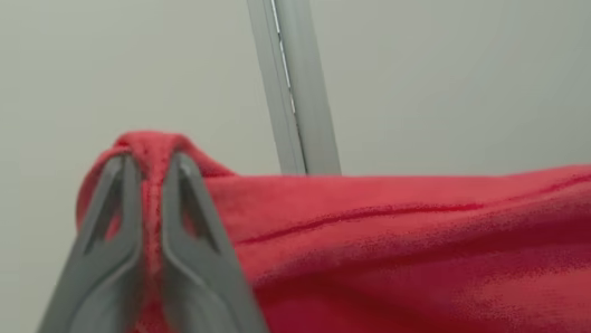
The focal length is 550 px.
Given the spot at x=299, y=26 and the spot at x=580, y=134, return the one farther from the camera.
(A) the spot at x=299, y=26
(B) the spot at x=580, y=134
(B) the spot at x=580, y=134
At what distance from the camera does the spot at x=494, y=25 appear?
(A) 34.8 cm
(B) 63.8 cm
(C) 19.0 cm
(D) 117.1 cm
(B) 63.8 cm
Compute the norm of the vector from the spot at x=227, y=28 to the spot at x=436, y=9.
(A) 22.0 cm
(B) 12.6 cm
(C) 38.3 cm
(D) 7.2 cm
(A) 22.0 cm
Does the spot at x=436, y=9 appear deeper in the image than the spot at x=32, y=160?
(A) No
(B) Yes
(B) Yes
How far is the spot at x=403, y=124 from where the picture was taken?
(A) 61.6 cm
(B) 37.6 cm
(A) 61.6 cm
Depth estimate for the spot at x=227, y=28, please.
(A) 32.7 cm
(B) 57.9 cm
(B) 57.9 cm
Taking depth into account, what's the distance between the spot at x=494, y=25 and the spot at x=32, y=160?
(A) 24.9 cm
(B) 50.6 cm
(B) 50.6 cm
